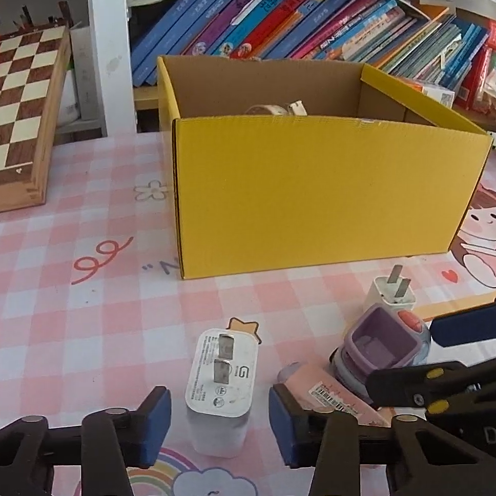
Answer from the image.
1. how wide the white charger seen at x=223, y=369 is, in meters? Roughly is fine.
approx. 0.03 m
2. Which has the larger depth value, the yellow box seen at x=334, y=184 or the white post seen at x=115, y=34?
the white post
